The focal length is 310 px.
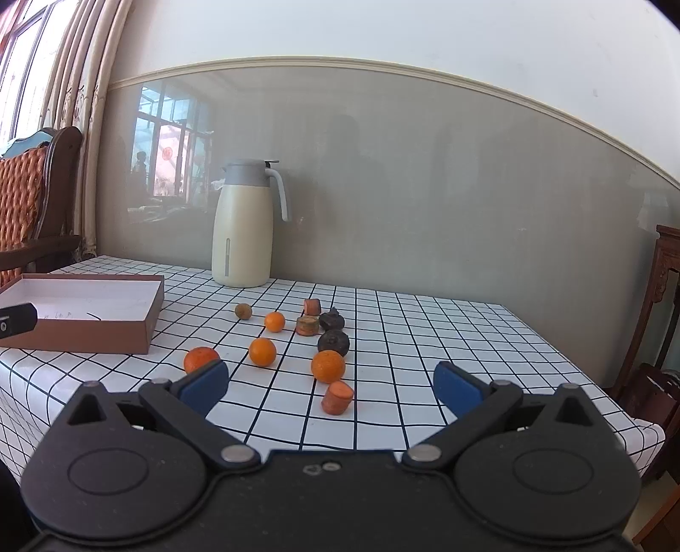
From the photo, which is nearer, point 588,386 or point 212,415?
point 212,415

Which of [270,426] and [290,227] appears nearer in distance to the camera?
[270,426]

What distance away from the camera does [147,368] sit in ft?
1.049

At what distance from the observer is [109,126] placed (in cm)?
70.8

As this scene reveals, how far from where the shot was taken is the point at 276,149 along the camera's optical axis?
0.710 m

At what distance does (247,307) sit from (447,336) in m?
0.341

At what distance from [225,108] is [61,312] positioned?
0.614m

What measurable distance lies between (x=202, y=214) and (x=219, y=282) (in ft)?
0.752

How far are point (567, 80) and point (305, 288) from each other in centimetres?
99.3

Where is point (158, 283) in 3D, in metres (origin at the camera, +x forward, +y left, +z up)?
(0.515, 0.316, 0.010)

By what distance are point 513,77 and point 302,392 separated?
0.916 meters

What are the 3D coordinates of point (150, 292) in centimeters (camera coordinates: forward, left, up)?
(51.0, 33.3, -0.7)

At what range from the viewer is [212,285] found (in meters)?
0.653

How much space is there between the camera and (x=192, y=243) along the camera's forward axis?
78.3cm

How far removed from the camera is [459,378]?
0.108 metres

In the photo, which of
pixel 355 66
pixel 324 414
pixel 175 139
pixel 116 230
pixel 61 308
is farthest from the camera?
pixel 116 230

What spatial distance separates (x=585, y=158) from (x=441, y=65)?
0.489 meters

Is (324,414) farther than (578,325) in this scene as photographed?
No

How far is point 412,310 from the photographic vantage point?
2.103 ft

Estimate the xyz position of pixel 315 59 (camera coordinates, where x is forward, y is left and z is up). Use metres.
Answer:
(0.640, 0.042, 0.574)

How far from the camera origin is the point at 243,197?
612 mm

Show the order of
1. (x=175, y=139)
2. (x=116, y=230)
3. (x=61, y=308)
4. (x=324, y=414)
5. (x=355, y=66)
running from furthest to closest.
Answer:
(x=116, y=230) → (x=175, y=139) → (x=355, y=66) → (x=61, y=308) → (x=324, y=414)

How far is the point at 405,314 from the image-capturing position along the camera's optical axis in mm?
613
